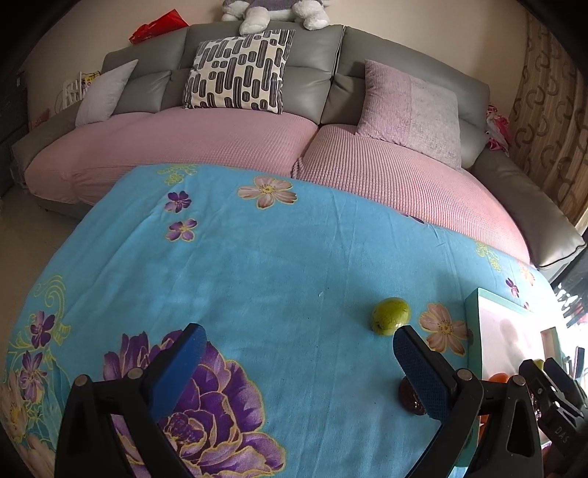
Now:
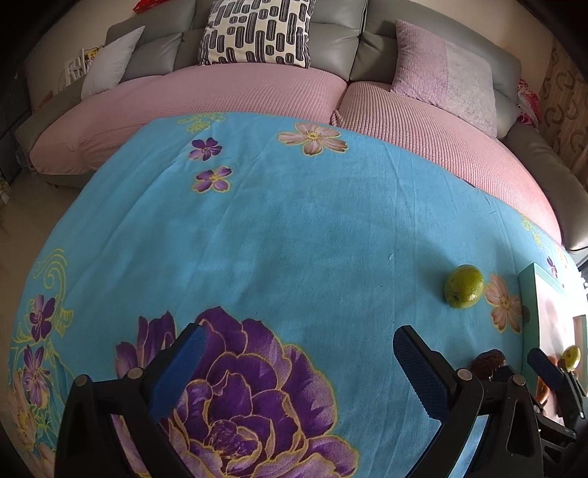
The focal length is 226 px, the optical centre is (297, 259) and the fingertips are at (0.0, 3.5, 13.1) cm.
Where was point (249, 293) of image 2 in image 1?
[203, 321]
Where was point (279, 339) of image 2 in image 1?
[223, 356]
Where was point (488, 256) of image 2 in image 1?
[427, 287]
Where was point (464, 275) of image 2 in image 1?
[385, 307]
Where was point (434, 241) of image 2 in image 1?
[366, 278]
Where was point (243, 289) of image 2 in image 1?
[199, 318]
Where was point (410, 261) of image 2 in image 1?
[339, 297]
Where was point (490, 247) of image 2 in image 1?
[431, 278]
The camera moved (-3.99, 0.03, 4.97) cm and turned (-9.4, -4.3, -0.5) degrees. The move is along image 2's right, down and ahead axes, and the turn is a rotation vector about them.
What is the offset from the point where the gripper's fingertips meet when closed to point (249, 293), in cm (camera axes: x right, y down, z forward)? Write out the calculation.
Match in image 1: (203, 321)
Lens distortion: too large to triangulate
Estimated depth: about 15.5 cm
Right of the camera = (x - centre x) * depth / focal length = (249 - 297) * 15.5 / 226 = -3.3 cm
Down from the camera = (y - centre y) * depth / focal length = (293 - 259) * 15.5 / 226 = 2.3 cm
Offset = (right, down, depth) - fingertips = (-3.3, 2.3, 15.5) - (0.0, 3.5, 13.1) = (-3.3, -1.2, 2.4) cm
Between the fingers? no
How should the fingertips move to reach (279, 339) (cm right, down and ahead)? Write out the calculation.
Match in image 1: (223, 356)
Lens distortion: too large to triangulate
Estimated depth: about 14.0 cm
Right of the camera: about -1.2 cm
Down from the camera: about 5.2 cm
Offset = (right, down, depth) - fingertips = (-1.2, 5.2, 14.0) - (0.0, 3.5, 13.1) = (-1.2, 1.7, 0.9) cm
Between the fingers? no
